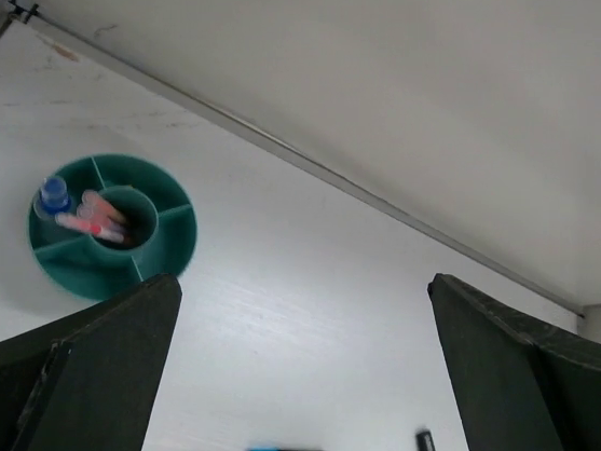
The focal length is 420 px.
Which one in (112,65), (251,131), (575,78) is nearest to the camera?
(575,78)

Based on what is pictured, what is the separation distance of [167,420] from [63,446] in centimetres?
43.2

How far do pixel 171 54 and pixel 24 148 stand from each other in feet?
0.670

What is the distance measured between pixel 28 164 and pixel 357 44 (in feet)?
1.243

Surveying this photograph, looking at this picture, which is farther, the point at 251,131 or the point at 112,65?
the point at 251,131

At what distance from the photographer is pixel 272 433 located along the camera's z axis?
1.698ft

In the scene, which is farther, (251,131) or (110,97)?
(251,131)

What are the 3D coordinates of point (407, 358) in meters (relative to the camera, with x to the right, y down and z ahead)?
(0.166, 0.207, 0.642)

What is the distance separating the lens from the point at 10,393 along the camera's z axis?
72 mm

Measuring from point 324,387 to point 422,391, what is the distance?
0.177 m

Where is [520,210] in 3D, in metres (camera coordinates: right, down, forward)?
(0.338, -0.022, 0.629)

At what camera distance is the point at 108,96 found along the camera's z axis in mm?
534

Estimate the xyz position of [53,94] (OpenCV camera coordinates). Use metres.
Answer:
(-0.287, -0.152, 0.505)

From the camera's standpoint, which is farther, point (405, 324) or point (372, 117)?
point (405, 324)

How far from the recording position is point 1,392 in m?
0.070

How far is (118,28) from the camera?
53.6 centimetres

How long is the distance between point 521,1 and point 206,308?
1.488 feet

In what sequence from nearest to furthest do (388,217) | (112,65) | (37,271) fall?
1. (37,271)
2. (112,65)
3. (388,217)

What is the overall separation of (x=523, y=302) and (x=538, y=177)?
364 millimetres

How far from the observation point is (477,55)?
41.0 centimetres

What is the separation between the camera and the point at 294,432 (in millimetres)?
531

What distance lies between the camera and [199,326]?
512 millimetres

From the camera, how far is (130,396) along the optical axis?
0.114m
